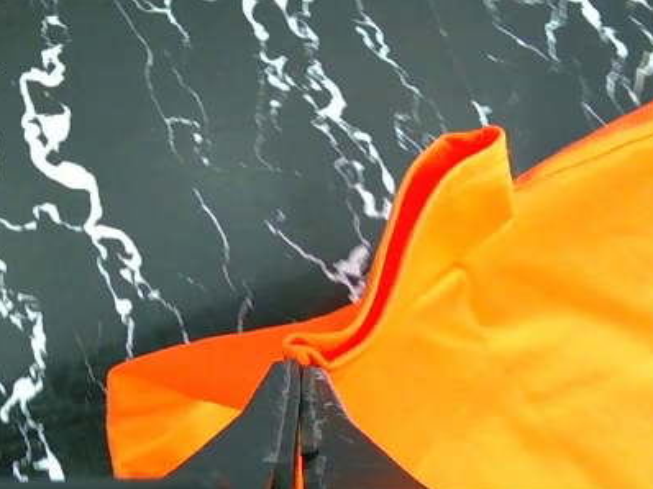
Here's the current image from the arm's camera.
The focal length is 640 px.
The spot at pixel 652,63 appears at a camera distance of 38.9 centimeters.
Measured from the camera, the spot at pixel 264,38 is 35.2 centimeters away.
The 3D distance between the spot at pixel 217,269 and the spot at pixel 537,189 comes to 16.9 centimeters.
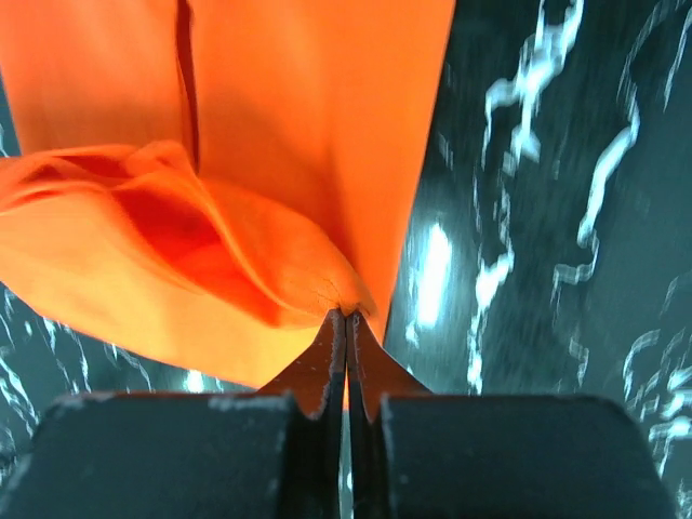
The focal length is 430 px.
The spot at pixel 138,211 appears at a camera distance of 17.8 centimeters.
Measured from the camera, the spot at pixel 90,460 is 3.1 centimeters away.
The 3D distance between the spot at pixel 383,279 and the spot at pixel 210,95 comes to 12.0 centimeters.
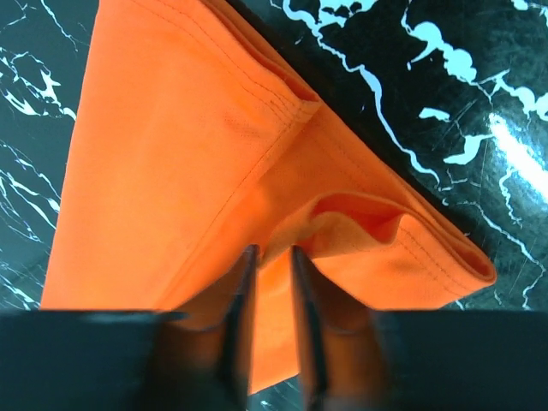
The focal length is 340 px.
The spot at pixel 219,20 appears at a camera distance of 13.9 centimeters.
Measured from the camera, the spot at pixel 352,15 is 12.7 centimeters away.
The 3D distance between the spot at pixel 372,193 and the spot at pixel 281,128 comes to 5.2 centimeters.
